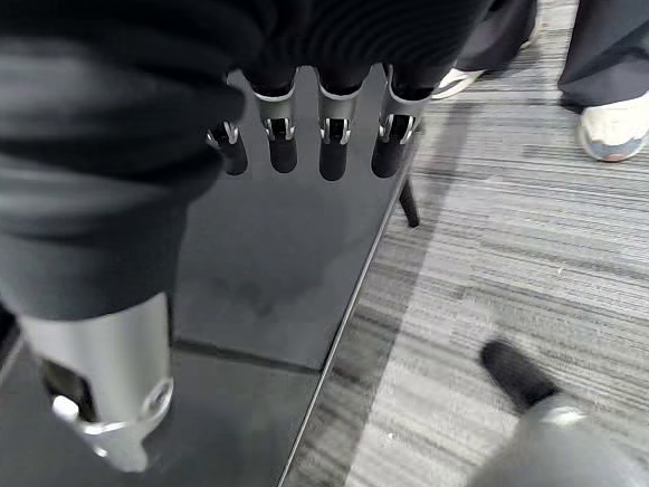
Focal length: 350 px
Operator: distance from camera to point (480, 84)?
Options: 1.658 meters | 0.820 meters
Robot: 0.820 meters
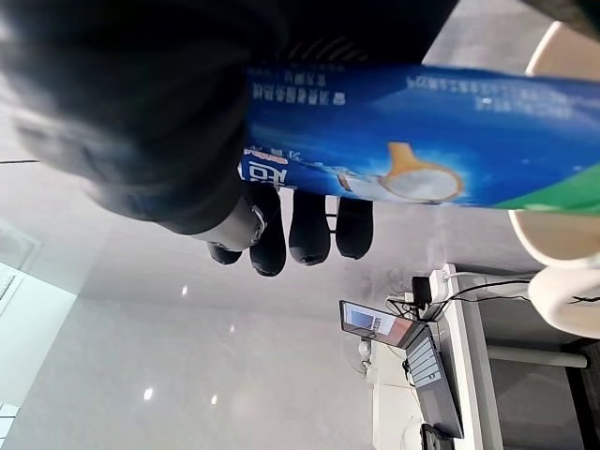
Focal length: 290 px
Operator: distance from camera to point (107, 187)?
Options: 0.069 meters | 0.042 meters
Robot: 0.069 meters
